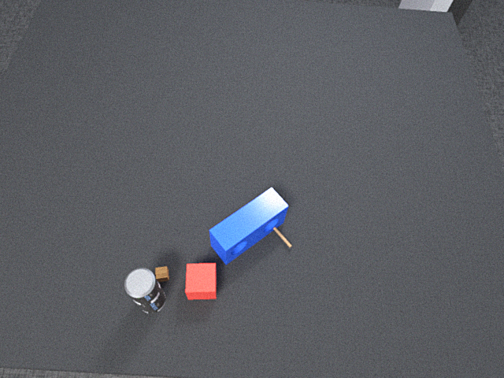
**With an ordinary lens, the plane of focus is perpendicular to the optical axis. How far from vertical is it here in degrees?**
60

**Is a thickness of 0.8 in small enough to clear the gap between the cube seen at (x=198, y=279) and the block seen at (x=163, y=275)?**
Yes.

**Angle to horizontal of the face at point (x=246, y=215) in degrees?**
0

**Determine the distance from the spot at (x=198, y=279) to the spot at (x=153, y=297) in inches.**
3.7

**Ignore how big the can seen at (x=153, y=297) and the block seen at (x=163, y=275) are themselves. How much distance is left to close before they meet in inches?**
0.5

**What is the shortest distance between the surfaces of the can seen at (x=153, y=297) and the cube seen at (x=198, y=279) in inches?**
1.8

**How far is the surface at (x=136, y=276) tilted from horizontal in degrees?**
1

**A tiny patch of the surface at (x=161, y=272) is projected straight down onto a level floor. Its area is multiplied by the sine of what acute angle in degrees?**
90

